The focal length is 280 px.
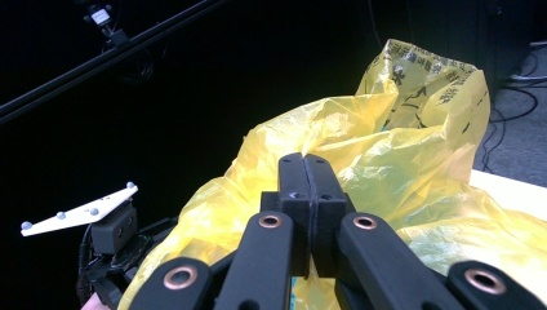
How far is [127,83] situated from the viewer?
34.77 inches

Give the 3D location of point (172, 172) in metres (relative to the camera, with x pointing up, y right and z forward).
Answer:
(-0.065, -0.374, 1.038)

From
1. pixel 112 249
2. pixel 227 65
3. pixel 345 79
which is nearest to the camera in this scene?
pixel 112 249

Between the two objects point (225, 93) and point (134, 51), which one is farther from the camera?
point (225, 93)

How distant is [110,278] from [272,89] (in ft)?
3.416

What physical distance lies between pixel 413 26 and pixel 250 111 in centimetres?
85.7

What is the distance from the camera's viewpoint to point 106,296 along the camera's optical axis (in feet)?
0.773

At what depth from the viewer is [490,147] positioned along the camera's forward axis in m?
1.320

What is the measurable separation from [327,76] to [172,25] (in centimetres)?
76.1

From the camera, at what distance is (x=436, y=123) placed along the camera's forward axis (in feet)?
0.531

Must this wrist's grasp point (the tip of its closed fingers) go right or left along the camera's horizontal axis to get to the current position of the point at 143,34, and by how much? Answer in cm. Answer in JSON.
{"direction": "left", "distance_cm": 39.9}

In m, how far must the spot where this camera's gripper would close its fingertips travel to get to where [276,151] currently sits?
0.040

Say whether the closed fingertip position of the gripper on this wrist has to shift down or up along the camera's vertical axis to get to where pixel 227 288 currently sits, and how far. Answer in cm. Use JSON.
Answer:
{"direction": "down", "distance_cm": 1.8}

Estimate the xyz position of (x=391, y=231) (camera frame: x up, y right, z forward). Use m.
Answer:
(-0.019, 0.029, 0.069)

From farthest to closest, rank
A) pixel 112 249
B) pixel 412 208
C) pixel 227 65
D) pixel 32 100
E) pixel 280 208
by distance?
pixel 227 65, pixel 32 100, pixel 112 249, pixel 412 208, pixel 280 208

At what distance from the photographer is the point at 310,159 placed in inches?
4.41

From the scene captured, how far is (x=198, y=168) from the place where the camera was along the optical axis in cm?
109.1

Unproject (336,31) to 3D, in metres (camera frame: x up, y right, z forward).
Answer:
(0.585, 0.299, 1.328)

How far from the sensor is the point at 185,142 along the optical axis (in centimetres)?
104.2

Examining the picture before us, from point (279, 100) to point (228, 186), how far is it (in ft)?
3.658

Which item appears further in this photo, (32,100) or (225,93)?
(225,93)

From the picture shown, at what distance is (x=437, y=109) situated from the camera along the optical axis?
6.34 inches

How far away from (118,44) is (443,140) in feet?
2.987

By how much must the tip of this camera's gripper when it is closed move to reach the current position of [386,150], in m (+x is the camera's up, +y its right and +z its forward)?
(0.009, 0.046, 0.023)

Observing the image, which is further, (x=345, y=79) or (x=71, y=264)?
(x=345, y=79)

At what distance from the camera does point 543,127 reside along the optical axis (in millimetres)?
1292

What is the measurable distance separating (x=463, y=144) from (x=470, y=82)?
0.115 ft
